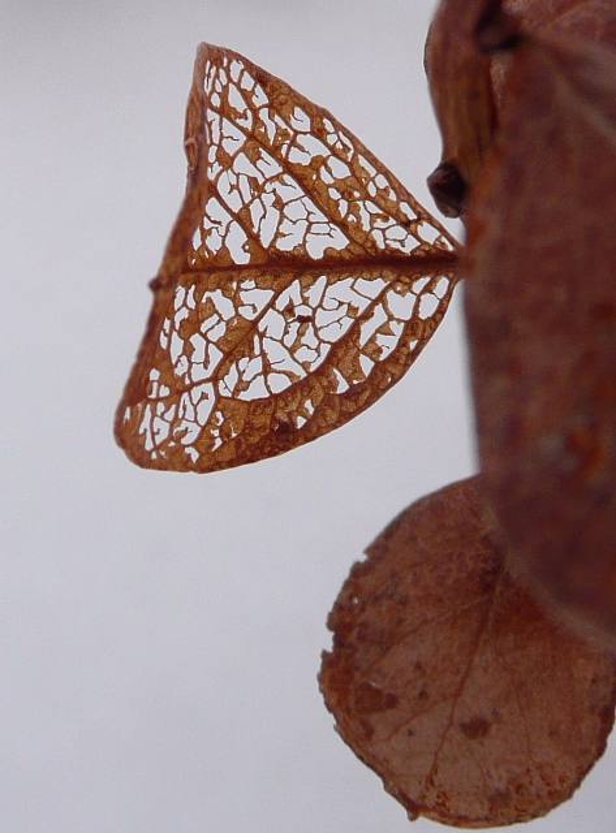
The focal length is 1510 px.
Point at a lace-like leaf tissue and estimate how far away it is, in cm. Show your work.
Location: (276, 283)
Endpoints: (229, 466), (319, 107)
Span in pixels = sqrt((319 - 229)**2 + (466 - 107)**2) = 370 px
True span ~ 2.1 cm
Distance from the camera = focal length * true span / span in pixels = 1510 * 2.1 / 370 = 8.6 cm
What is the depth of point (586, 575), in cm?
5.6
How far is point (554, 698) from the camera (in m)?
0.081
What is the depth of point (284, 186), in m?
0.087
